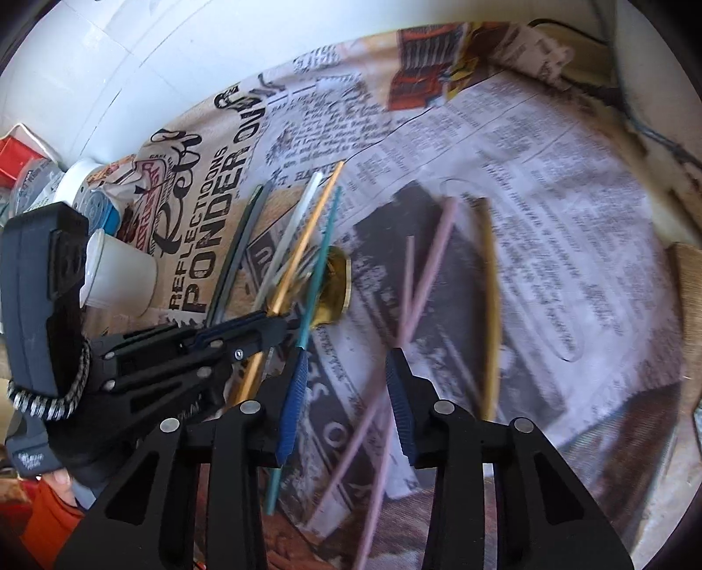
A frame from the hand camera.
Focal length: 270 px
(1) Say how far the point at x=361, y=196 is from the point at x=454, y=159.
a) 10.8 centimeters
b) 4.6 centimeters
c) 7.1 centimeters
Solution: c
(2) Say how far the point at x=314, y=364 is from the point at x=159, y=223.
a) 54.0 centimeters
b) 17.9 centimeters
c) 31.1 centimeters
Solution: c
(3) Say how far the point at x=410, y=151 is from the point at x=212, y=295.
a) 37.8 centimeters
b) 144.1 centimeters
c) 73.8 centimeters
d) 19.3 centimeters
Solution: d
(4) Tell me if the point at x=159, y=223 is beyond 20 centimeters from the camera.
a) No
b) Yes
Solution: b
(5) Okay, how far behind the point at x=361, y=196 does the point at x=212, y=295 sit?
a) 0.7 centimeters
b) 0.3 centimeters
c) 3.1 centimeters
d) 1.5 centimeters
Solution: c
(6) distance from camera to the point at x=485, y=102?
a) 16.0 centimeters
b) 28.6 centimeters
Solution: a
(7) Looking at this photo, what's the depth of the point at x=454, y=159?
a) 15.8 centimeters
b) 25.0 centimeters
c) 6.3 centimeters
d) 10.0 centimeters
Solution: a
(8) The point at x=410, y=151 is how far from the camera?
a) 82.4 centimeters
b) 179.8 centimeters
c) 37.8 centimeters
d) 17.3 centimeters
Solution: d
